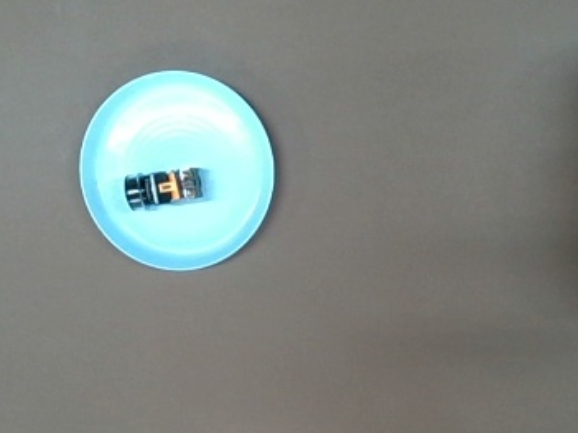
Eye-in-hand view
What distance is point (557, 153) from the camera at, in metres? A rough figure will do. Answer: roughly 0.61 metres
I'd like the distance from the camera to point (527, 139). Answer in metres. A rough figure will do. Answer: roughly 0.61 metres
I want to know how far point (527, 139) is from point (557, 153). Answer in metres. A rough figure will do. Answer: roughly 0.03 metres
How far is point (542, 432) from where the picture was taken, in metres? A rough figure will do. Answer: roughly 0.63 metres
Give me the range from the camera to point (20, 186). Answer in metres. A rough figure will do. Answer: roughly 0.64 metres
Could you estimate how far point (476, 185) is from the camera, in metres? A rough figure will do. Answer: roughly 0.61 metres
